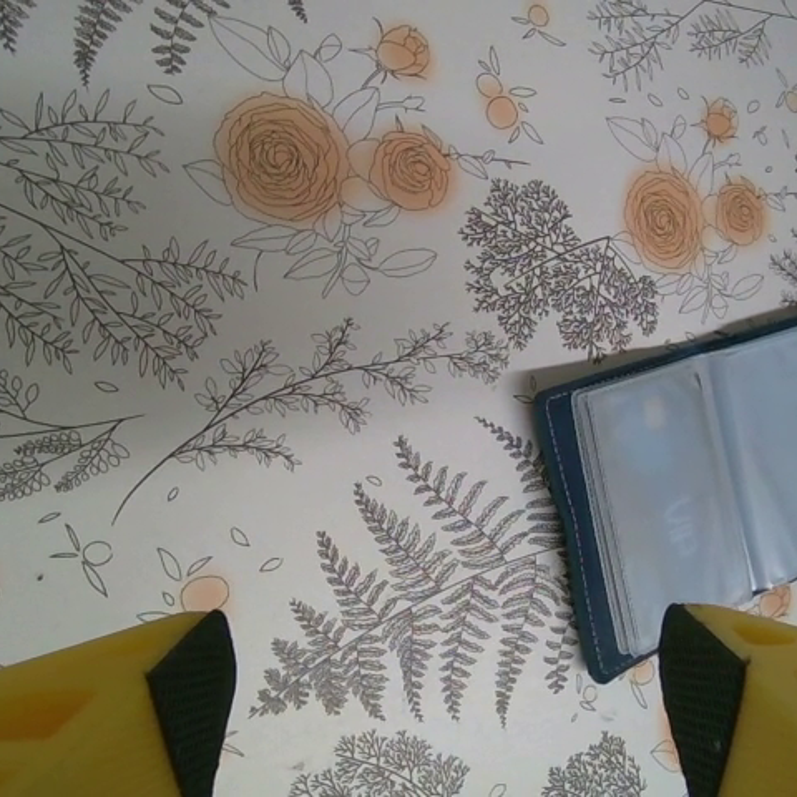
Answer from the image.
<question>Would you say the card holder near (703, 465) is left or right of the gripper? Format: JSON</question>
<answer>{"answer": "right"}</answer>
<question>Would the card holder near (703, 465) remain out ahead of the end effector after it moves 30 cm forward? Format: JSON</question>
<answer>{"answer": false}</answer>
